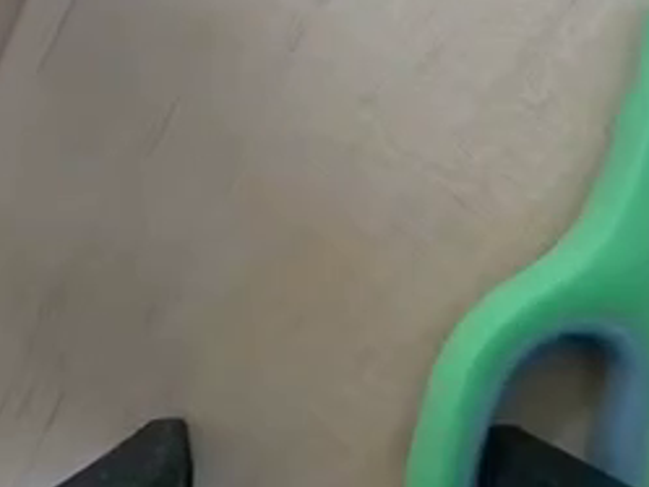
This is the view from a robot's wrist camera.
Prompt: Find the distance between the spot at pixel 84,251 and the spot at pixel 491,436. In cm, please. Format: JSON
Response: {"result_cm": 5.6}

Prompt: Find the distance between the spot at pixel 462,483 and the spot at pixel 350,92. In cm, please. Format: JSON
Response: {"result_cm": 5.0}

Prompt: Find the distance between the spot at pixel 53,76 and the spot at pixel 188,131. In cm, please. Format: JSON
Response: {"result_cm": 1.7}

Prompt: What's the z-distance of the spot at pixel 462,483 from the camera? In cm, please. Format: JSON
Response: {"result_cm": 10.4}

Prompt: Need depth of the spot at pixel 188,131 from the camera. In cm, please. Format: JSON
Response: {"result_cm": 10.5}

